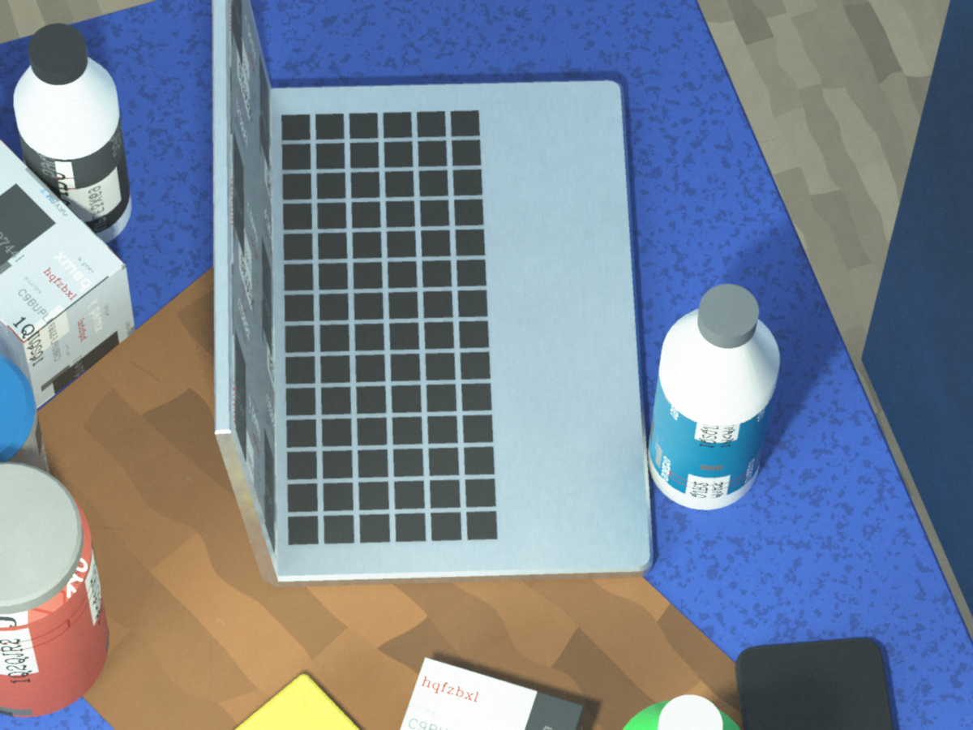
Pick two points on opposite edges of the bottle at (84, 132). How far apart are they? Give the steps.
Physical size ≈ 5.4 cm
Edges: (20, 142), (121, 127)
Apparent size = sqrt((121 - 20)^2 + (142 - 127)^2) = 102 px
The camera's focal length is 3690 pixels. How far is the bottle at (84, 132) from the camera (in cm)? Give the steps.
Depth = focal length * physical size / apparent size = 3690 * 5.4 / 102 = 195.4 cm
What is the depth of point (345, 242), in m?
2.04
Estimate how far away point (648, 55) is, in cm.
211.0
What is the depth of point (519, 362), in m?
2.00
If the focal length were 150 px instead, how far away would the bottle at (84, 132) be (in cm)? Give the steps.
Depth = focal length * physical size / apparent size = 150 * 5.4 / 102 = 7.9 cm
